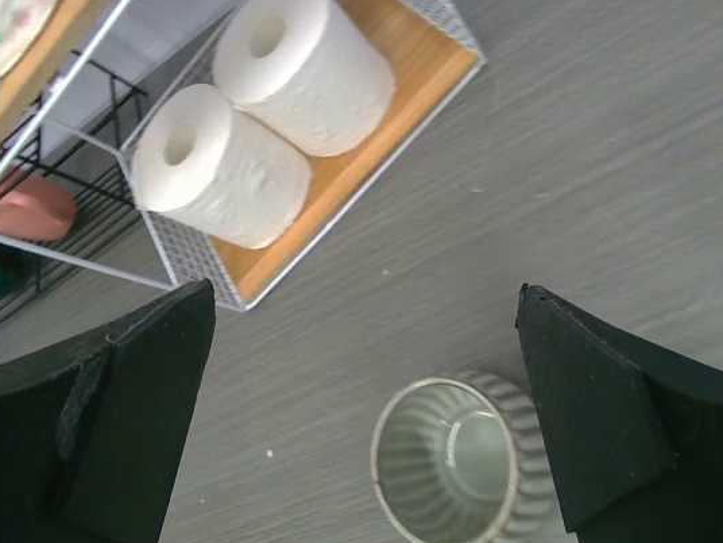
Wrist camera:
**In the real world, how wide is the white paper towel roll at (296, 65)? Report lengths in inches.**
About 4.0 inches

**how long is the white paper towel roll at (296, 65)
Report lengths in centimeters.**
About 14.2 centimeters

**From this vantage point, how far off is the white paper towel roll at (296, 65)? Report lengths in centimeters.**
About 37.0 centimeters

